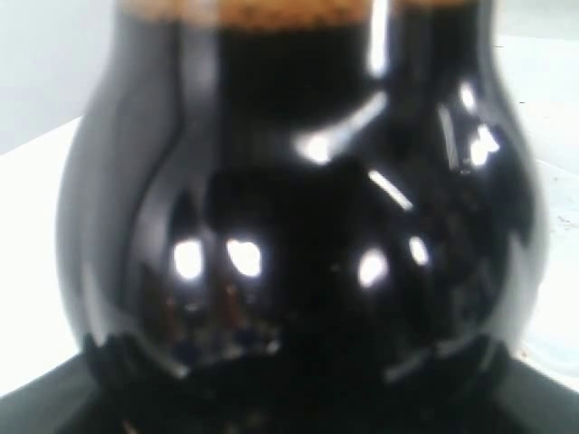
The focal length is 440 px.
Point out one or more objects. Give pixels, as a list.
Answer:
- dark glass (298, 227)

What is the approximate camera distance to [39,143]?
45.6 cm

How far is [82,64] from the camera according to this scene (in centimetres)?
47.2

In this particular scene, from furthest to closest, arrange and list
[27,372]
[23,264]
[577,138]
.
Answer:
[577,138]
[23,264]
[27,372]

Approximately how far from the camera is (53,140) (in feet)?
1.507

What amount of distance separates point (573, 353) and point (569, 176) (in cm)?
16.3

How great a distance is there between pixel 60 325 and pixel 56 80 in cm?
29.2

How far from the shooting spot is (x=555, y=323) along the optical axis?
9.34 inches

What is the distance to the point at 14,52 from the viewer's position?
1.382 ft

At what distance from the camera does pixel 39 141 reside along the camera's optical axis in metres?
0.459

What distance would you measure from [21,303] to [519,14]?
729 mm

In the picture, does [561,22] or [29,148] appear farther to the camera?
[561,22]

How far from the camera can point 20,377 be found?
0.778 ft

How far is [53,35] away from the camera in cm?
44.0

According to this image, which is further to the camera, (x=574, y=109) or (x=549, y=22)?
(x=549, y=22)

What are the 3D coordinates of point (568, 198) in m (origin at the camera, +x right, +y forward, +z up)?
(0.198, 0.318, -0.001)

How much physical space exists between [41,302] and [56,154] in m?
0.203

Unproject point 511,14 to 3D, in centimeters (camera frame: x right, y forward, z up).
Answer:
(33.8, 68.1, 27.7)
